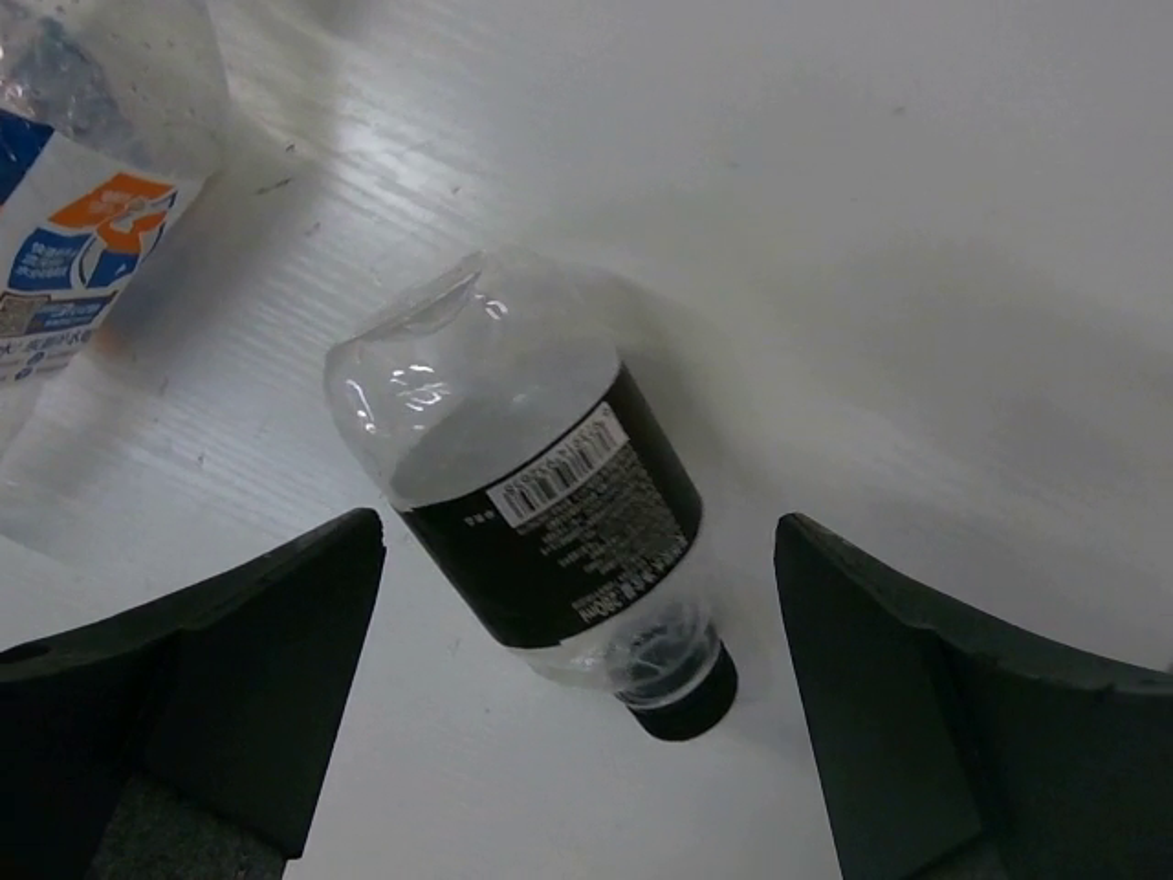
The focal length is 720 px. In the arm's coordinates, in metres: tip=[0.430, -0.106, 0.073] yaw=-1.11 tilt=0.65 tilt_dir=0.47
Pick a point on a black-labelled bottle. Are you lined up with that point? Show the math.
Black-labelled bottle: at (521, 488)
Spot straight below the gripper: (574, 527)
Offset right in the image ≈ -0.010 m
Offset up in the image ≈ 0.011 m
Image right, in the arm's axes = (cos(yaw), sin(yaw)) = (cos(-1.11), sin(-1.11)) = (0.445, -0.896)
Image up, in the arm's axes = (-sin(yaw), cos(yaw)) = (0.896, 0.445)
Move = offset right · image right + offset up · image up = -0.010 · (0.445, -0.896) + 0.011 · (0.896, 0.445) = (0.005, 0.014) m
New position = tip + move = (0.430, -0.106) + (0.005, 0.014) = (0.435, -0.092) m
Distance to move = √(0.005² + 0.014²) = 0.015 m
Lined up (within 0.02 m)? 0.015 < 0.02, so yes
